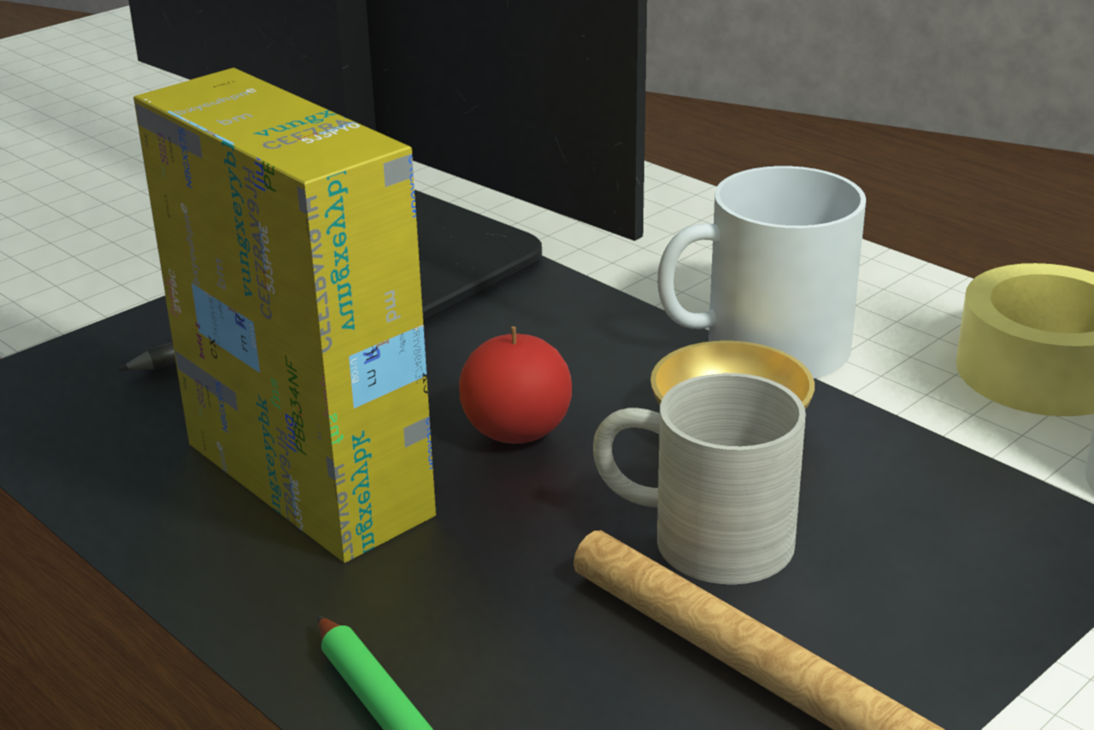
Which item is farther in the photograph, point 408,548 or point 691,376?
point 691,376

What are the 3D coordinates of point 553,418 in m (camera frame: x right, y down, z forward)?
(0.004, 0.030, 0.873)

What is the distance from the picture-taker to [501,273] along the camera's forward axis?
1.07 m

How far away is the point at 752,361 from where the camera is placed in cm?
93.2

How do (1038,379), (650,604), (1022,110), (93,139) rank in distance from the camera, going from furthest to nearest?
(1022,110) > (93,139) > (1038,379) > (650,604)

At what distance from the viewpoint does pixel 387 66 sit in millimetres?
1013

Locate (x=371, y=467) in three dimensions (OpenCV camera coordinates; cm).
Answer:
(-9.0, 5.2, 78.6)

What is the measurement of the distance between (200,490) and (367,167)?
0.805ft

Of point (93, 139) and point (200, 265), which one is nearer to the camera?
point (200, 265)

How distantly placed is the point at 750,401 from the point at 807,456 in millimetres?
93

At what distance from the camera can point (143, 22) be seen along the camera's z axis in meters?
1.19

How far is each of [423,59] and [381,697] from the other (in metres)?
0.46

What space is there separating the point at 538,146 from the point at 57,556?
1274mm

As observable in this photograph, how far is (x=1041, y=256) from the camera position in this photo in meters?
2.68

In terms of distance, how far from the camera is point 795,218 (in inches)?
38.91

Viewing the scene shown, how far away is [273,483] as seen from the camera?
0.83 meters

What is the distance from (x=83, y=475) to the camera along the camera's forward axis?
2.866ft
